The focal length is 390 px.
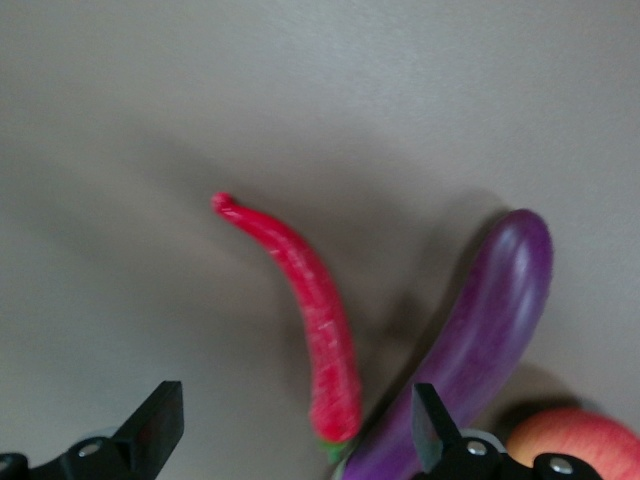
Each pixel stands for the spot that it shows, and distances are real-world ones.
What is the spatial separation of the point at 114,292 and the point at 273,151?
0.434ft

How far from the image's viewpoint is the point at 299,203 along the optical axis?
0.210 m

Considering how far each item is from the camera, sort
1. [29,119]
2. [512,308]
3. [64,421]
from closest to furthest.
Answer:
[512,308] → [29,119] → [64,421]

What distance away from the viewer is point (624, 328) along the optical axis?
22.0 cm

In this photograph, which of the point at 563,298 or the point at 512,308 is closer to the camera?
the point at 512,308

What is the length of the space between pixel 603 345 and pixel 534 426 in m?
0.063

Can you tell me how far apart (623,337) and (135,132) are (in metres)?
0.296

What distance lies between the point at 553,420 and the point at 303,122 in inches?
8.44

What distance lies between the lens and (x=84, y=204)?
21.9cm

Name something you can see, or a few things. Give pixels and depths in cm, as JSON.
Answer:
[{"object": "eggplant", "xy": [480, 340], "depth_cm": 19.2}]

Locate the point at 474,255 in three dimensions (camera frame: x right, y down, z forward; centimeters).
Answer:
(8.4, 0.6, 21.3)

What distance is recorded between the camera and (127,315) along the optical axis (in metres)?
0.240

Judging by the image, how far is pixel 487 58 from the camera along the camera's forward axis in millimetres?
181

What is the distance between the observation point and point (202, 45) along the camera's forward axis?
0.188 m

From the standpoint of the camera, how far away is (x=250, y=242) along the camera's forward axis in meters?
0.220

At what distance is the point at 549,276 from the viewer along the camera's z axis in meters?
0.183

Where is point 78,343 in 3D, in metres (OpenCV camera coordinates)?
(-0.159, 0.064, 0.249)

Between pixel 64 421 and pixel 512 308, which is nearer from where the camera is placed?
pixel 512 308
